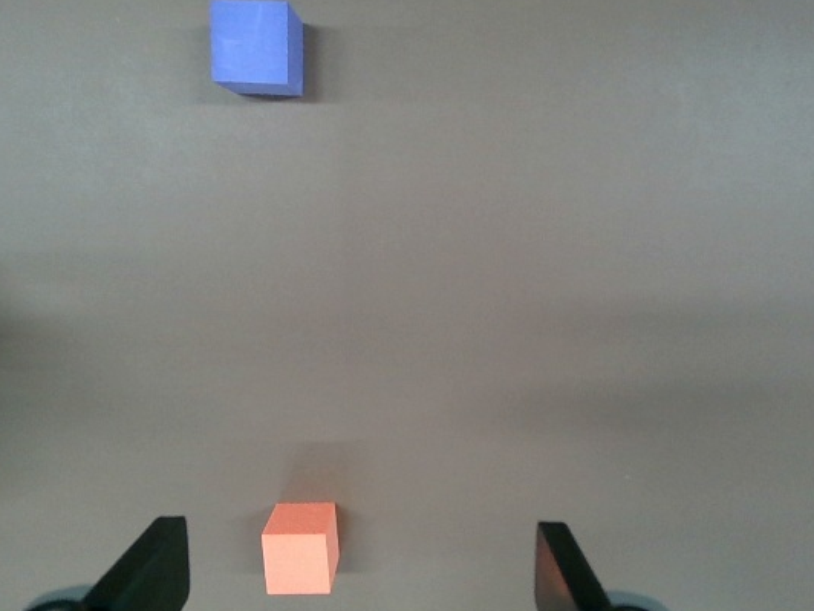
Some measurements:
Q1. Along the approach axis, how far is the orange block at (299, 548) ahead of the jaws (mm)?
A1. The fingertips would draw level with the orange block at (299, 548) after a forward move of 357 mm.

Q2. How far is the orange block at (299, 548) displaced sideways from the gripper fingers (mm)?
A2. The horizontal offset in the image from the tool tip to the orange block at (299, 548) is 84 mm to the left.

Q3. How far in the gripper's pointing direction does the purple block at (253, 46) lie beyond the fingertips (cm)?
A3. The along-axis distance from the fingertips to the purple block at (253, 46) works out to 32.0 cm.

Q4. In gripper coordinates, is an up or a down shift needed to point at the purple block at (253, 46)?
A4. For pointing at the purple block at (253, 46), the required vertical shift in the gripper's own frame is up.

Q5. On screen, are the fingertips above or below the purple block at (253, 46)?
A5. In the photo, the fingertips are below the purple block at (253, 46).

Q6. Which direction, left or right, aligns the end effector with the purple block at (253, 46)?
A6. With respect to the fingers, the purple block at (253, 46) is located on the left.

